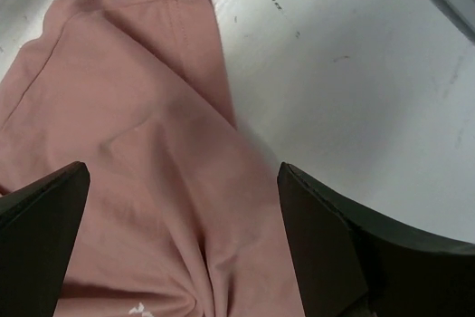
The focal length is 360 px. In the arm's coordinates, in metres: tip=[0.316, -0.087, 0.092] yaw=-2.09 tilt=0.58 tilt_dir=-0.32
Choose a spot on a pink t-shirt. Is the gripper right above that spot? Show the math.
Pink t-shirt: at (125, 91)
Where the gripper would land: (200, 129)
Error right in the image ≈ -0.043 m
Error up in the image ≈ 0.021 m
Image right, in the arm's axes = (cos(yaw), sin(yaw)) = (cos(-2.09), sin(-2.09)) = (-0.496, -0.868)
Image up, in the arm's axes = (-sin(yaw), cos(yaw)) = (0.868, -0.496)
Move = error right × image right + error up × image up = -0.043 × (-0.496, -0.868) + 0.021 × (0.868, -0.496) = (0.040, 0.027) m
New position = tip + move = (0.316, -0.087) + (0.040, 0.027) = (0.356, -0.060) m
Length of the move = √(0.040² + 0.027²) = 0.048 m
Lined up (within 0.02 m)? 0.048 ≥ 0.02, so no
